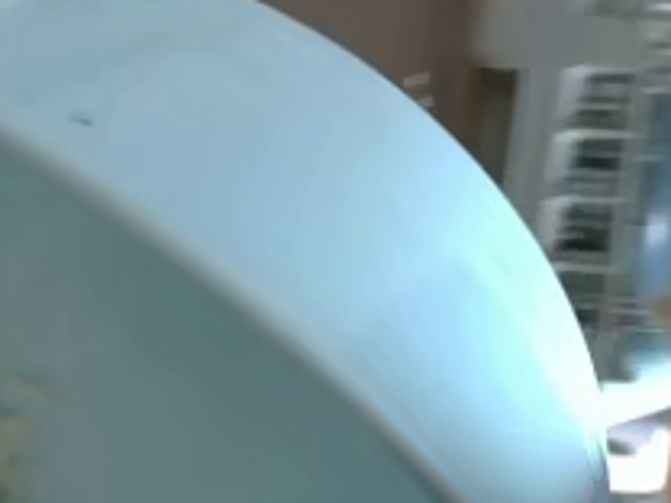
Along the camera's viewing axis, the surface at x=659, y=43 is 64.9 centimetres out.
From the lens, the surface at x=537, y=220 is about 58.3 centimetres away.
A string stretched from the surface at x=669, y=295 to the surface at x=556, y=172 would measure 30.0 centimetres.
The surface at x=669, y=295 is at a depth of 83.3 centimetres.
